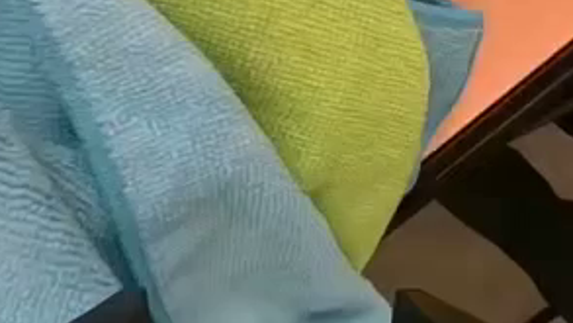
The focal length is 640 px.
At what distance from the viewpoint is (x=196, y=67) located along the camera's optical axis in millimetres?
149

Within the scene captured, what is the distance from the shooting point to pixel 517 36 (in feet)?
0.88

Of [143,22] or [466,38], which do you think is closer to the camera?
[143,22]

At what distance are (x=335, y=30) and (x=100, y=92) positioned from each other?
0.06 metres

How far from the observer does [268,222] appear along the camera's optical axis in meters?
0.17

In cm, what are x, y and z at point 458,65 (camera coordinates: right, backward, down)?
(6.1, -23.8, -3.4)

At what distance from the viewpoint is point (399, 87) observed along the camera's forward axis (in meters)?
0.19

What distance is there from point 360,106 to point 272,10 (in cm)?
3.9

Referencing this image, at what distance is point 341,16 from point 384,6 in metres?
0.01

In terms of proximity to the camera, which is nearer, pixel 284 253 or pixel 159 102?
pixel 159 102

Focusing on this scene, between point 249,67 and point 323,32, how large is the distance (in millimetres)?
22

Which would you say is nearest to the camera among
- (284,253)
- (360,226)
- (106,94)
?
(106,94)

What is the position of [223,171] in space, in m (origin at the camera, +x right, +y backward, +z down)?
(-0.016, -0.154, 0.002)

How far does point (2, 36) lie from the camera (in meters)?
0.14

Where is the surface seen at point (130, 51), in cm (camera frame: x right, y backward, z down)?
(-3.6, -14.3, -2.5)

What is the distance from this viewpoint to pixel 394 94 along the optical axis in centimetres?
18.7

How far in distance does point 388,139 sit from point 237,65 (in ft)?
0.18

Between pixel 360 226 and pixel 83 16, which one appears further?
pixel 360 226

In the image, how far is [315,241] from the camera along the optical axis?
7.31 inches

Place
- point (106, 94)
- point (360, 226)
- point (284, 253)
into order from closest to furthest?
point (106, 94) < point (284, 253) < point (360, 226)

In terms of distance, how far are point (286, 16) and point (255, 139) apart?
3.2 cm

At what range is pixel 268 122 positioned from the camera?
17.1 cm

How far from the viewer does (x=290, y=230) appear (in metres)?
0.18
